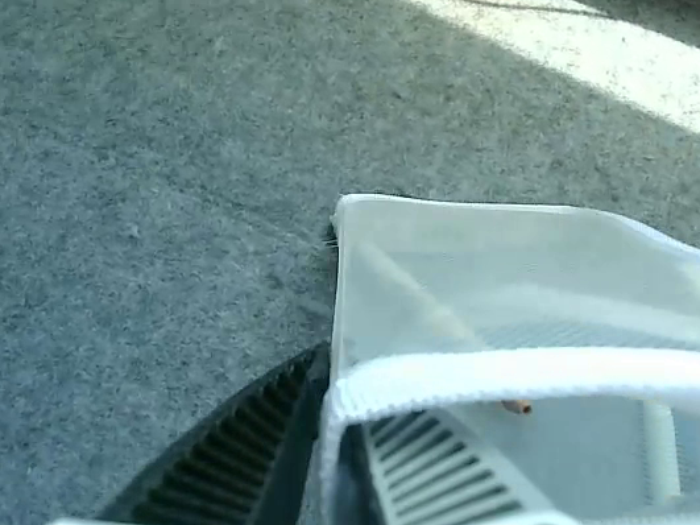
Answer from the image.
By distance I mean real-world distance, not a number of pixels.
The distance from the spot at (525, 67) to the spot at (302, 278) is 17 centimeters.
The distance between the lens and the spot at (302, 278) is 28 centimeters.
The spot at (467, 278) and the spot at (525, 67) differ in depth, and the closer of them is the spot at (467, 278).
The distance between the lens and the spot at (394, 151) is 30 centimeters.
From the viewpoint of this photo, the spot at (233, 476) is 9 centimeters away.
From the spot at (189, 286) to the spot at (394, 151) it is 12 centimeters.
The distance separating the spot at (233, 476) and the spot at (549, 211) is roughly 24 centimeters.
